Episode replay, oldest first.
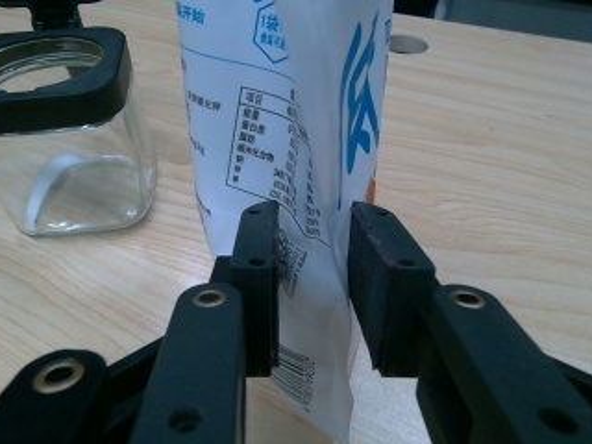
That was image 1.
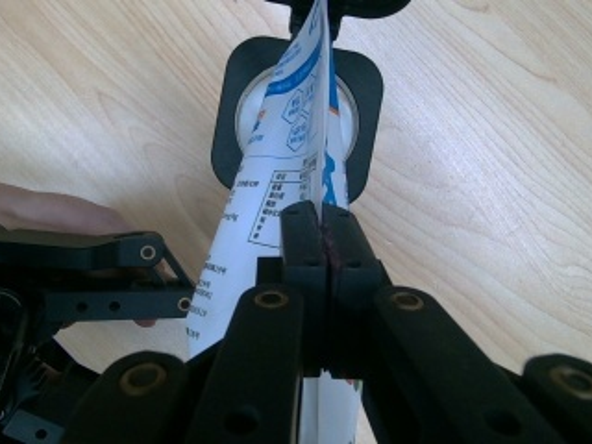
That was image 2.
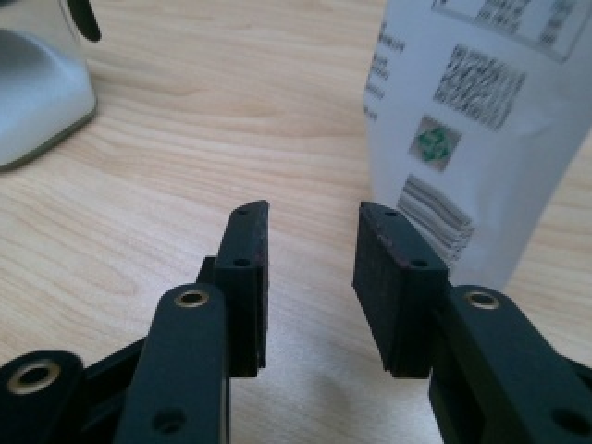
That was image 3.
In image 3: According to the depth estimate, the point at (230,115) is 0.219 metres from the camera.
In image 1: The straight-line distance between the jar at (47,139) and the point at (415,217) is 0.185 metres.
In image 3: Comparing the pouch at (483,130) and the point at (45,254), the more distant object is the point at (45,254).
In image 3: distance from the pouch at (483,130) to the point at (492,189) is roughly 0.015 metres
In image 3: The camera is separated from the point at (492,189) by 0.105 metres.
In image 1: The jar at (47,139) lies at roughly 0.165 metres from the camera.
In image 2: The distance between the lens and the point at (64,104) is 0.261 metres.
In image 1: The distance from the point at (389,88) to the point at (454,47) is 0.115 metres.
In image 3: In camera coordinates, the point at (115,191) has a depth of 0.173 metres.
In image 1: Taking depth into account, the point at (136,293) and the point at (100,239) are 0.043 metres apart.
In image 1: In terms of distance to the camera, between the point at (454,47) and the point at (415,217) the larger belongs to the point at (454,47).
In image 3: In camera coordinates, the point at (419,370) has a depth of 0.080 metres.
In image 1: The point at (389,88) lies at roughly 0.335 metres from the camera.
